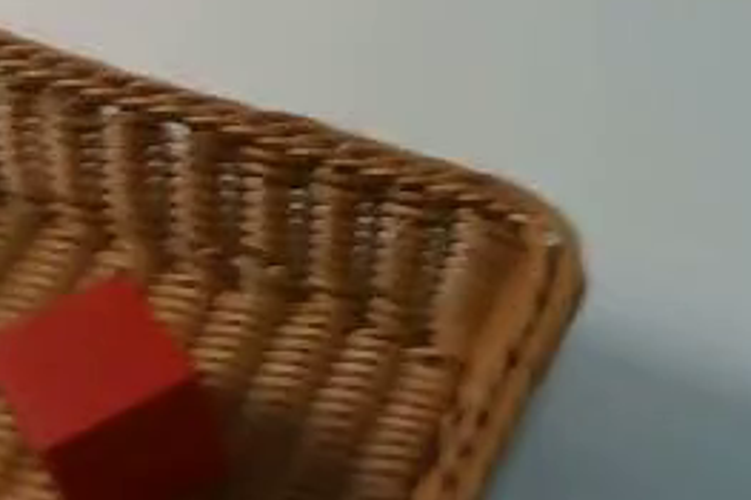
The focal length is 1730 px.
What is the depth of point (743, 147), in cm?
64.5
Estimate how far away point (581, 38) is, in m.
0.686
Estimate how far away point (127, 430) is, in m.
0.507
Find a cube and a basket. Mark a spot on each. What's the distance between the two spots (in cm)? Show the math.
Cube: at (101, 395), depth ~ 50.5 cm
Basket: at (458, 421), depth ~ 48.9 cm
Difference across the image ~ 10.4 cm
Depth difference = 50.5 - 48.9 = 1.6 cm
Distance = sqrt(difference across the image**2 + depth difference**2) = sqrt(10.4**2 + 1.6**2) = 10.5 cm
